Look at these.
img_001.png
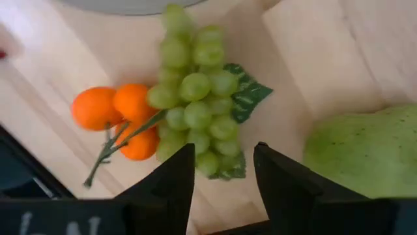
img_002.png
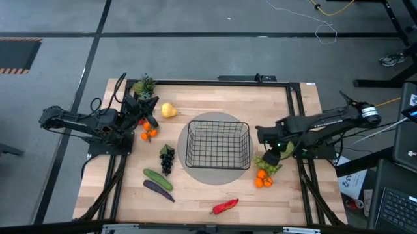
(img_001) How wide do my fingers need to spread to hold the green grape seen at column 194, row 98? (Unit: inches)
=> Roughly 0.8 in
